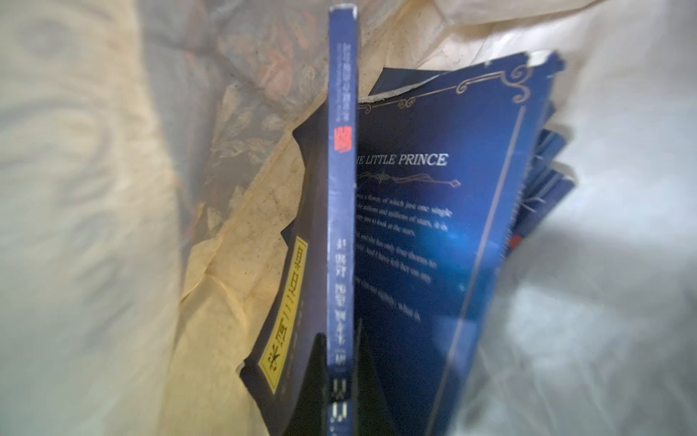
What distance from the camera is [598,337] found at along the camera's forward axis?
8.4cm

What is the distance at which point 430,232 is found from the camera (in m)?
0.103

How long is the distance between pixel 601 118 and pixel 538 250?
59mm

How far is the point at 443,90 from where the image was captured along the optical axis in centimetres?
12.0

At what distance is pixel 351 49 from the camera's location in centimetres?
7.0

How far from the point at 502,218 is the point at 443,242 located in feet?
0.074

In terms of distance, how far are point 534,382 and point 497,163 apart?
0.079 meters

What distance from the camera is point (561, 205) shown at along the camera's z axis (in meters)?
0.104

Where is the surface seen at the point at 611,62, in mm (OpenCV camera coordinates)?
(120, -62, 108)

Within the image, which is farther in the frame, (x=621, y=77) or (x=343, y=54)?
(x=621, y=77)

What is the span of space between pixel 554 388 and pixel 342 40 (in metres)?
0.132

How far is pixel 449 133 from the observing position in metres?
0.108

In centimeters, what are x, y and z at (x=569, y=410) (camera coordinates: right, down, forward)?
(7.9, 6.4, 8.4)

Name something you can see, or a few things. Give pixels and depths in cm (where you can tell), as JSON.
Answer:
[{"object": "yellow label", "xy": [286, 321]}, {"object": "upright navy book", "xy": [341, 188], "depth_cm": 7.2}]

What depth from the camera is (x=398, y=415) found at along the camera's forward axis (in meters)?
0.089

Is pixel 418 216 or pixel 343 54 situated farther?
pixel 418 216

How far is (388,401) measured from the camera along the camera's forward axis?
9.3cm

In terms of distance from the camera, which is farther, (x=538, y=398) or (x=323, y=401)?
(x=538, y=398)
